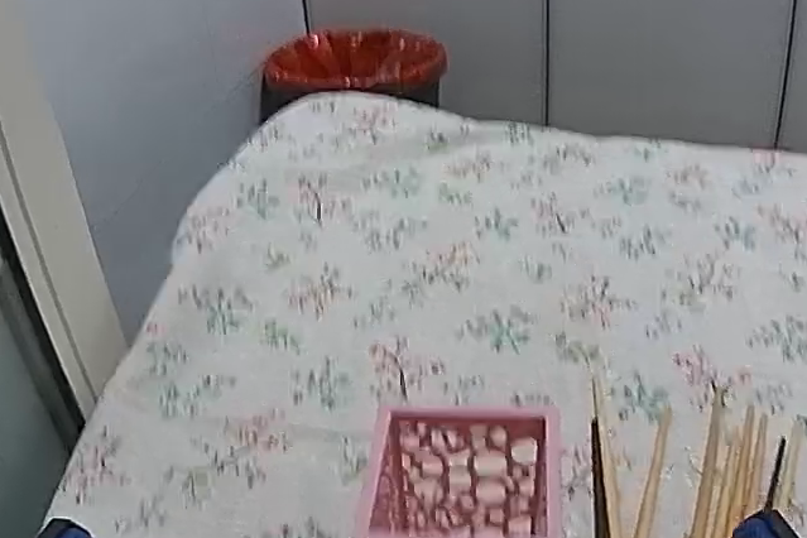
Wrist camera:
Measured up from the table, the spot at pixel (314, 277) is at 0.0 cm.
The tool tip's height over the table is 22.6 cm.
